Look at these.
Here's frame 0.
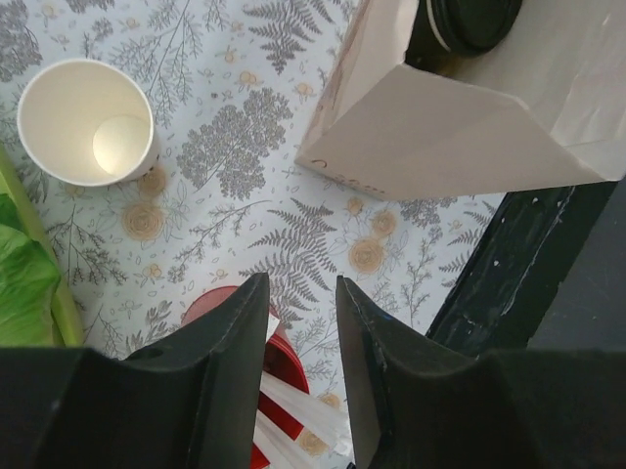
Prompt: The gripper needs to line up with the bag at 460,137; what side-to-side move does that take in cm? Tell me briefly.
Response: About 7.8 cm to the right.

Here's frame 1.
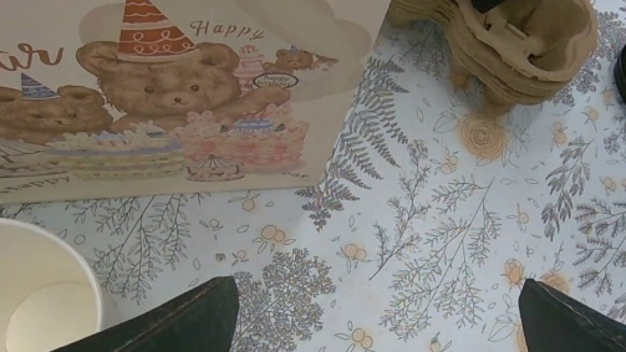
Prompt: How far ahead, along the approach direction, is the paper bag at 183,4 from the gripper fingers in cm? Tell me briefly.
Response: The paper bag at 183,4 is 8.0 cm ahead.

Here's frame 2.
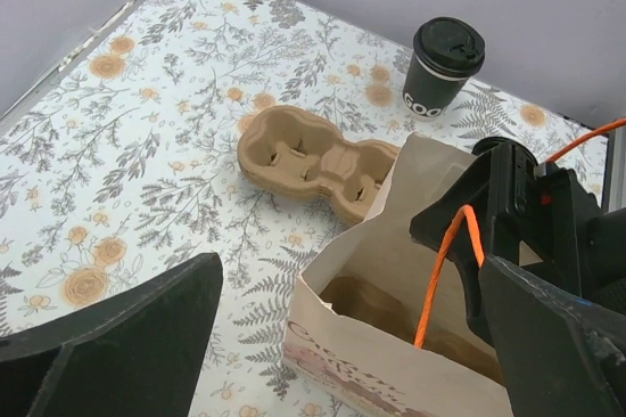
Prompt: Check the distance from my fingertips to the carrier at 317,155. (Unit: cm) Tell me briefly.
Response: The carrier at 317,155 is 39.3 cm away.

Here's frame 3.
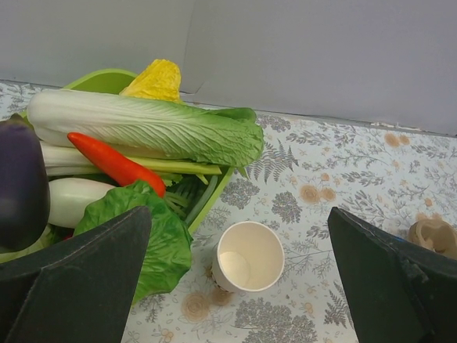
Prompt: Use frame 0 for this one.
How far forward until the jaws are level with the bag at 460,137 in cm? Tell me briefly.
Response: Roughly 7.9 cm.

